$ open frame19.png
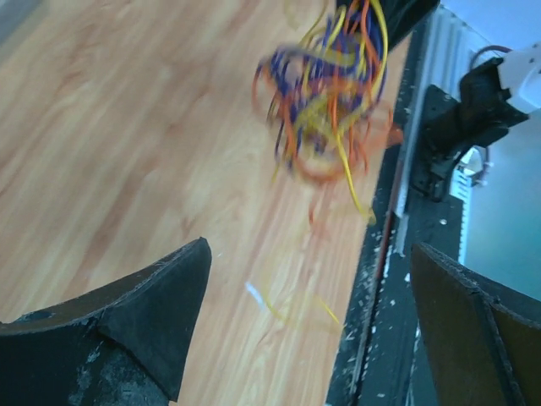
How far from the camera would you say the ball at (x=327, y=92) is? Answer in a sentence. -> In camera coordinates, the ball at (x=327, y=92) has a depth of 16.8 centimetres.
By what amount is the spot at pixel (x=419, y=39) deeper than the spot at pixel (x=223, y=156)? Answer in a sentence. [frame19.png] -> The extra depth of the spot at pixel (x=419, y=39) over the spot at pixel (x=223, y=156) is 19.9 centimetres.
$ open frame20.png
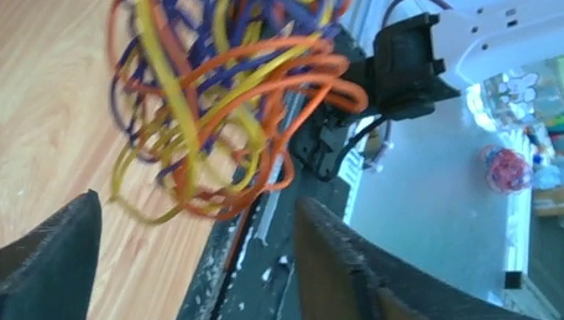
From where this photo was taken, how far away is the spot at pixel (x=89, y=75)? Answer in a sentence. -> From where the picture was taken, the spot at pixel (x=89, y=75) is about 40.3 centimetres away.
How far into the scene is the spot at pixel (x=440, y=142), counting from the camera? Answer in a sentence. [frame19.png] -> The distance between the lens and the spot at pixel (x=440, y=142) is 51.0 centimetres.
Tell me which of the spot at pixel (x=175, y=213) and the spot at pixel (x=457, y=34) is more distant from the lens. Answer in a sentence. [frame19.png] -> Of the spot at pixel (x=175, y=213) and the spot at pixel (x=457, y=34), the more distant from the viewpoint is the spot at pixel (x=457, y=34).
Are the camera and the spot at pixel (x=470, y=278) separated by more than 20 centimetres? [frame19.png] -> nope
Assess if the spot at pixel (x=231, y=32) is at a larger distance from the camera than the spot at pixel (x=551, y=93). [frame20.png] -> nope
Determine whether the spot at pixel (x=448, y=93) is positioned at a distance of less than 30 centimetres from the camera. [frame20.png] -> nope
